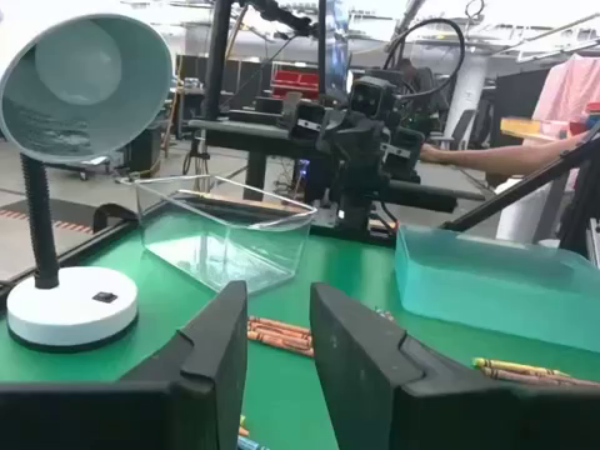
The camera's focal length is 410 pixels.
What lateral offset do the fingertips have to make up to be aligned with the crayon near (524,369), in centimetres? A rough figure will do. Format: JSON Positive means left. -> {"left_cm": -27}
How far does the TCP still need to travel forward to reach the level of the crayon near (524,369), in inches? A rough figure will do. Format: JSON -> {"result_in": 9}
